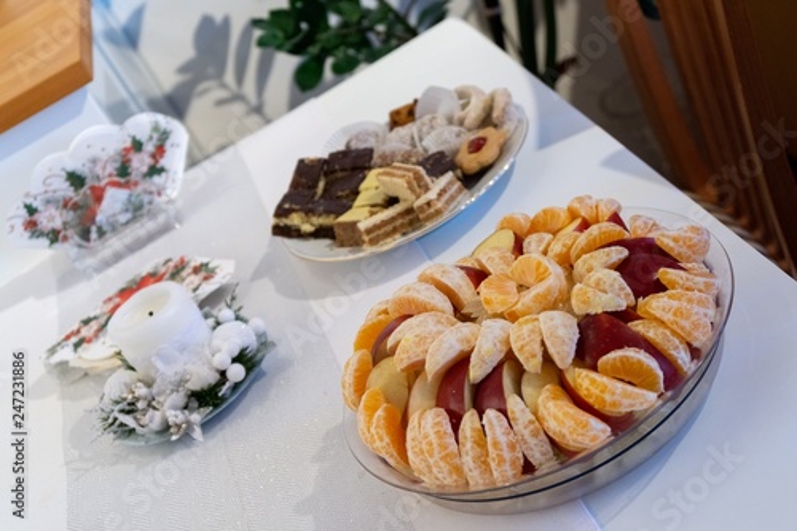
When the peeled tangerine segment at pixel (611,393) and the white pillar candle at pixel (157,324) are compared by camera distance, the farther is the white pillar candle.
The object referred to as the peeled tangerine segment at pixel (611,393) is roughly 0.051 m long.
The real width of the peeled tangerine segment at pixel (611,393) is roughly 0.022 m.
Measured from the camera, the fruit platter at pixel (539,357) is 0.811 m away.
Looking through the camera, the plate of cookies at pixel (399,174) is about 1.121 m away.
Relative to the camera, the oval glass platter at pixel (475,192) sits at a depth of 1.113 m.
The true length of the fruit platter at pixel (539,357), not its pixel size, is 0.273 m.
For the white pillar candle at pixel (157,324), the width is 0.075 m.
